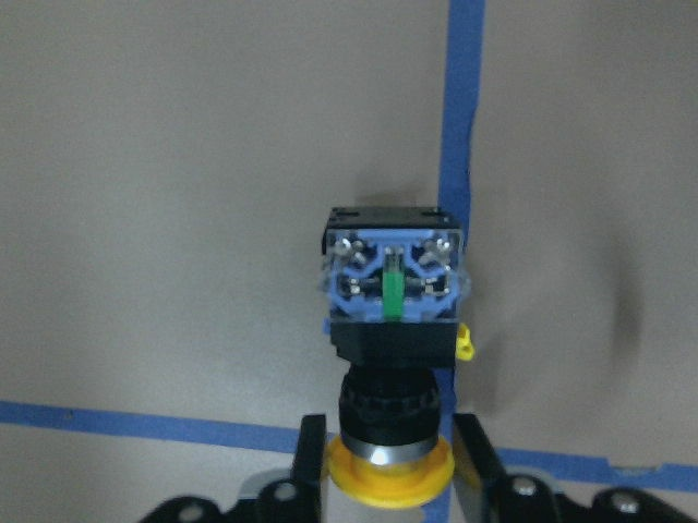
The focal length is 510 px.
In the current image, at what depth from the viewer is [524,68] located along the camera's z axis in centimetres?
14.7

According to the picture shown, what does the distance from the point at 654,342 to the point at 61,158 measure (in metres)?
0.20

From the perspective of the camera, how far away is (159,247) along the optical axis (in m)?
0.18

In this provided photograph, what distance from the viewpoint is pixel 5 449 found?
201mm

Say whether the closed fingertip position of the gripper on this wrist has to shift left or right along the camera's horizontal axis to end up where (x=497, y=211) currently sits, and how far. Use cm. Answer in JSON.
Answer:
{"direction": "right", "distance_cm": 3.3}

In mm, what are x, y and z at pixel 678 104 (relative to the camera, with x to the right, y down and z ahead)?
(94, -46, 144)

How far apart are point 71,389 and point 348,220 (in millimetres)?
138

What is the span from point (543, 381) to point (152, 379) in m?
0.14

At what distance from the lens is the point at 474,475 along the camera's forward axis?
0.12 metres

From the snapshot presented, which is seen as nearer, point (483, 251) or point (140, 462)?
point (483, 251)

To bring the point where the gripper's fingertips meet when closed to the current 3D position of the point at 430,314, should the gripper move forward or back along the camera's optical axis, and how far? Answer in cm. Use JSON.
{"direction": "back", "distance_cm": 3.7}

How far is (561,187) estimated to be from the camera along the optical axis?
153mm

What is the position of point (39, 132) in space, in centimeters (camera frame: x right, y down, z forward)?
(-10.7, -4.5, 17.4)

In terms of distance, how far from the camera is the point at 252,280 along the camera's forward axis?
17.2cm

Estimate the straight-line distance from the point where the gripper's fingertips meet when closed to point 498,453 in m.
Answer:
0.04

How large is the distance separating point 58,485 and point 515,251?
196 mm

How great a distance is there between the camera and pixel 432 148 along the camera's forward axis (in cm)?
15.5

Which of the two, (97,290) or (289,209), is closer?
(289,209)

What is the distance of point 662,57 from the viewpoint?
0.466ft

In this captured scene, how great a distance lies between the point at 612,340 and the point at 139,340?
0.16 meters

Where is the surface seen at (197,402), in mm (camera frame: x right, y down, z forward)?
(-56, 52, 187)

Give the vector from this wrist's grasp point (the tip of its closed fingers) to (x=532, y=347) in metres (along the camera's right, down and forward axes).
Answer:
(0.047, -0.031, 0.003)

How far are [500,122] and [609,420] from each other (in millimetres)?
102

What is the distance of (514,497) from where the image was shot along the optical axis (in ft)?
0.36

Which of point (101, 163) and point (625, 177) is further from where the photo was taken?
point (101, 163)

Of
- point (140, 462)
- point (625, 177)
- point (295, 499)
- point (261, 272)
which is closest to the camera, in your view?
point (295, 499)

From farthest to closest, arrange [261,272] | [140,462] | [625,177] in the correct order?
[140,462] → [261,272] → [625,177]
